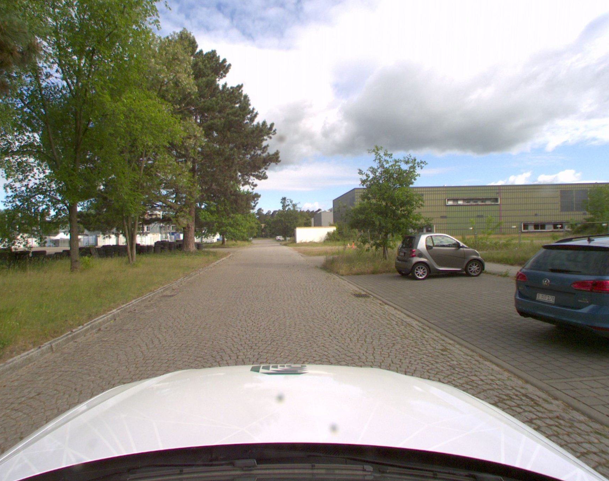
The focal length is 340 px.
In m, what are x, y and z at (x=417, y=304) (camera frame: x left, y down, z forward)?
(-2.50, 1.42, 8.02)

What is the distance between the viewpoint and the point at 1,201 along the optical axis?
13.1m

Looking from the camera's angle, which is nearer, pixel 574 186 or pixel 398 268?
pixel 398 268

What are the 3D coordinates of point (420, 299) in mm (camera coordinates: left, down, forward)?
(-2738, 1402, 8556)

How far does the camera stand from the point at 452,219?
7040 cm

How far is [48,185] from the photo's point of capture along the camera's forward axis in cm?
1254

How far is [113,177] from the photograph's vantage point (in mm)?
12860

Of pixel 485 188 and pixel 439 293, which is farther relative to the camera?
pixel 485 188

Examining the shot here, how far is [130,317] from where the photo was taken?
22.4ft

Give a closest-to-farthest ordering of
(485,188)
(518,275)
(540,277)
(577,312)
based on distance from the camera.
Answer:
(577,312) < (540,277) < (518,275) < (485,188)

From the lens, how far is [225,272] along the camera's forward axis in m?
15.1

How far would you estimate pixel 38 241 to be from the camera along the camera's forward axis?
13595 mm

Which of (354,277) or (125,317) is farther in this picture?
(354,277)

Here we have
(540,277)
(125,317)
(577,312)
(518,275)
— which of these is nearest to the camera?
(577,312)

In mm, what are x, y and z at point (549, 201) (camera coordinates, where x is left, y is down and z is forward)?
(-47957, -7771, 72387)

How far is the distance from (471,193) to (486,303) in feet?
229

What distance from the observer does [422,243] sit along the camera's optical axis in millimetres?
12084

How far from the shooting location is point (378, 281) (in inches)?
463

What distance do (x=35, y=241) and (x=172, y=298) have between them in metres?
9.29

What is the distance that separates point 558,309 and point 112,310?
7.79 metres

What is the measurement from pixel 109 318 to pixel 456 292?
826 cm

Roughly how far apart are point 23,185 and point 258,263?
1135 centimetres

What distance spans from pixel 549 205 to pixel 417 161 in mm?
72041
